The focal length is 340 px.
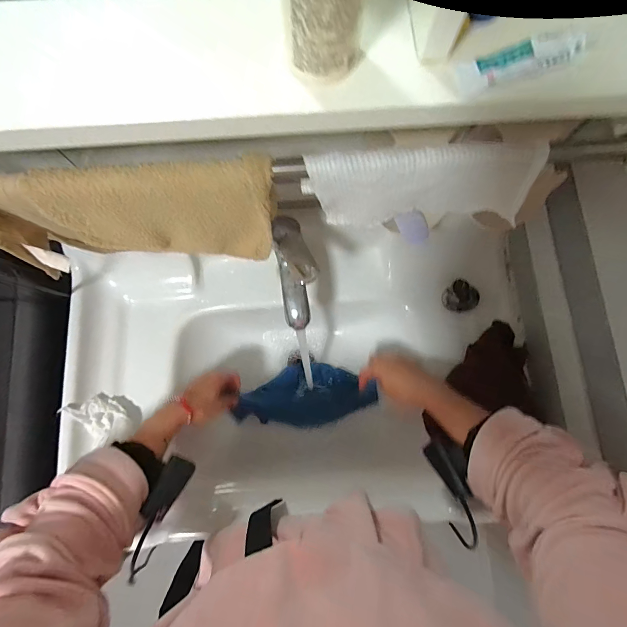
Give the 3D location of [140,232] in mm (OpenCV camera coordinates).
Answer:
(-188, -88, 368)

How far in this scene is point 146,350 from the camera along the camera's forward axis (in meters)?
0.582

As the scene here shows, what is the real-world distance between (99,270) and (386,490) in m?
0.607

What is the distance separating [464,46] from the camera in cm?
22.1

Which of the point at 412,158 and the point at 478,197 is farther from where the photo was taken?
the point at 478,197

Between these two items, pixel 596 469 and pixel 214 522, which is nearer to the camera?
pixel 596 469

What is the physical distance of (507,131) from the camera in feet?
0.916

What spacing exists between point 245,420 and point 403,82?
577 millimetres

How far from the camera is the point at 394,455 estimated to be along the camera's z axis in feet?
1.926

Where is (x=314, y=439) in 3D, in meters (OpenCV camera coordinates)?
(0.001, 0.238, 0.642)

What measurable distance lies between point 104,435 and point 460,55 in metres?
0.626

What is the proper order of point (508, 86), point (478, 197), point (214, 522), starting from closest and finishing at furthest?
point (508, 86), point (478, 197), point (214, 522)

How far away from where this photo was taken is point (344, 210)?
356 millimetres

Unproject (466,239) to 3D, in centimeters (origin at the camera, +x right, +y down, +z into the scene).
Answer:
(25.0, -12.1, 55.5)

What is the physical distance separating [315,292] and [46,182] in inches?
15.71

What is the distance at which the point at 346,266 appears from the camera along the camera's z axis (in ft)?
2.013

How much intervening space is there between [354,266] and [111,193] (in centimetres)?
40.8

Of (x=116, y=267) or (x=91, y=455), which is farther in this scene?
(x=116, y=267)

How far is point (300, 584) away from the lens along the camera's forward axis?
281 mm

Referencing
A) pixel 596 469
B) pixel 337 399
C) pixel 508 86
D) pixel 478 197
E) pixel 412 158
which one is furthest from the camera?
pixel 337 399

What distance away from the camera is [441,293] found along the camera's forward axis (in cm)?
58.8

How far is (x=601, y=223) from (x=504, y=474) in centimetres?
30.3

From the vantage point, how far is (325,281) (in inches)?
23.61
